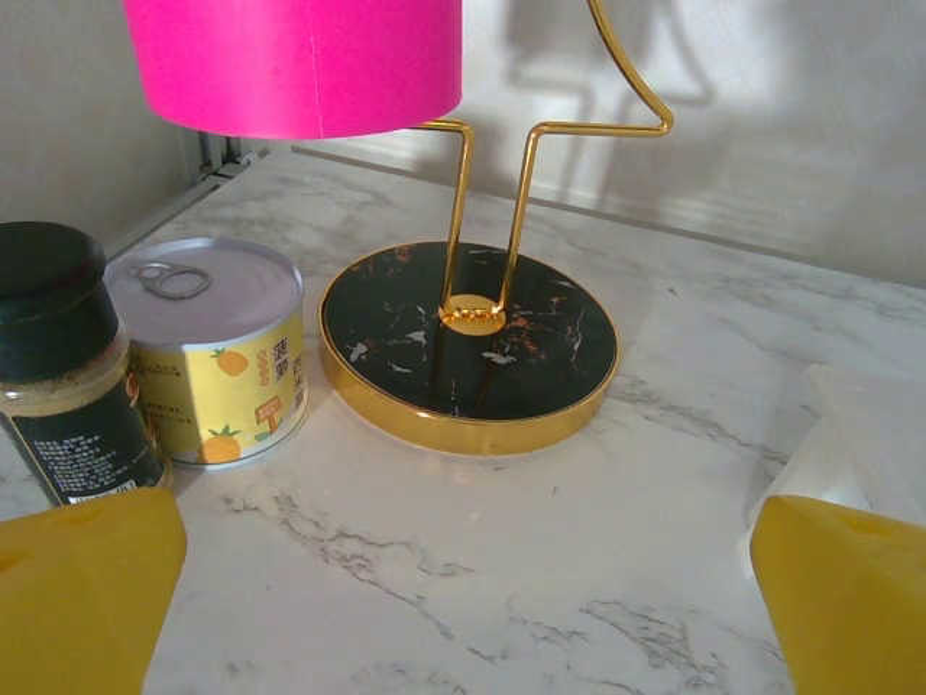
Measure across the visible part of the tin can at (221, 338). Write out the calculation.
Physical span ≈ 9.6 cm
Opposite edges: (190, 238), (259, 454)
Apparent span = √((259 - 190)² + (454 - 238)²) = 227 px
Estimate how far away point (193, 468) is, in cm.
22.1
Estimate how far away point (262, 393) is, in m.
0.218
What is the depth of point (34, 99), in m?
0.324
